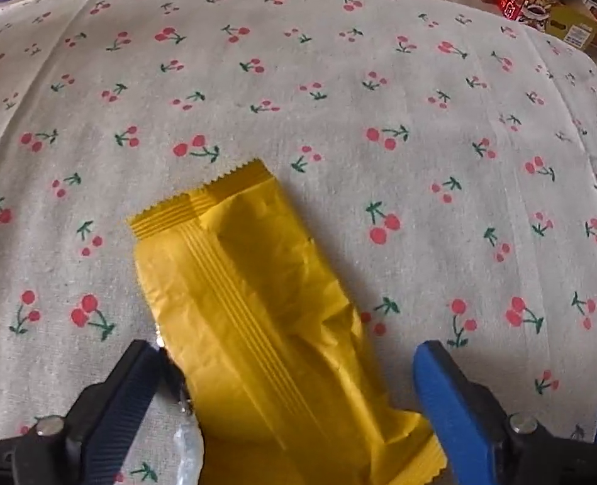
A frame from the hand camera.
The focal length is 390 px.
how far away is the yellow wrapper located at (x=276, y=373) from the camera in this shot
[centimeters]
9.8 centimetres
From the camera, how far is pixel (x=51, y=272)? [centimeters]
12.2 centimetres
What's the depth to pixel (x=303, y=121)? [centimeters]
15.8 centimetres
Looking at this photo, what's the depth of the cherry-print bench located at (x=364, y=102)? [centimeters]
16.5 centimetres
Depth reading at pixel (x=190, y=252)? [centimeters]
11.0 centimetres
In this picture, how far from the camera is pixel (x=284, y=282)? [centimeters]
11.4 centimetres
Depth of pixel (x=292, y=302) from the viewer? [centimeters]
11.2 centimetres
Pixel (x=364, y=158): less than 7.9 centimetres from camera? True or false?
false
